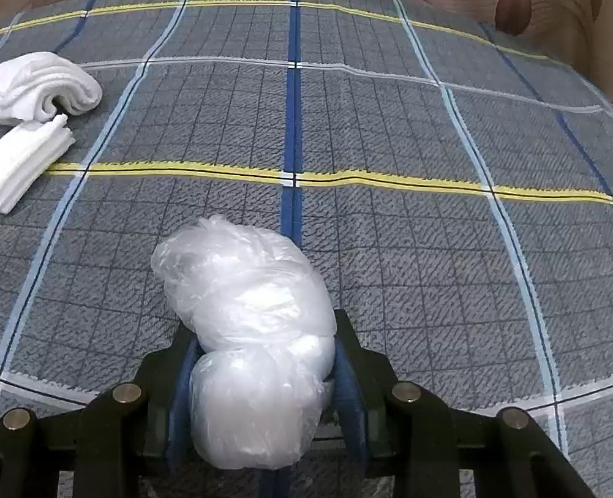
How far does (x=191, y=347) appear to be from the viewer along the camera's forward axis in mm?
92

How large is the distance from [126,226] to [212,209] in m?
0.038

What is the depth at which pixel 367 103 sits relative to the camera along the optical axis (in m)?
0.213

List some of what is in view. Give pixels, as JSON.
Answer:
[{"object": "crumpled clear plastic bag", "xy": [251, 301]}]

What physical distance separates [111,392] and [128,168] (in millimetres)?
124

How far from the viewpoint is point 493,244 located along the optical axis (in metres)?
0.158

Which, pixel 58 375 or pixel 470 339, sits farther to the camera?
pixel 470 339

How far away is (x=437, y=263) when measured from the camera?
0.488 feet

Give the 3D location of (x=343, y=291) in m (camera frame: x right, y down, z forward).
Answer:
(0.014, 0.016, 0.138)

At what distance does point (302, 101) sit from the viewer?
0.680 ft

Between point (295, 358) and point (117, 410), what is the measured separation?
0.143 ft

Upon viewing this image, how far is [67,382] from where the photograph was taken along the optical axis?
10.4 centimetres

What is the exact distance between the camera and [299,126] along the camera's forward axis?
0.633ft

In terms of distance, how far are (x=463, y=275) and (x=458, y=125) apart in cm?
11.2

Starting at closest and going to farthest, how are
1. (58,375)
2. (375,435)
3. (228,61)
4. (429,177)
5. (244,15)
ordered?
(375,435), (58,375), (429,177), (228,61), (244,15)

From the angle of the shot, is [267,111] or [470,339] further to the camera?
[267,111]

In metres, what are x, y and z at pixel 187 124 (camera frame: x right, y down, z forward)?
(-0.063, -0.066, 0.186)

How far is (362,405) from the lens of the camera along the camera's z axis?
0.079m
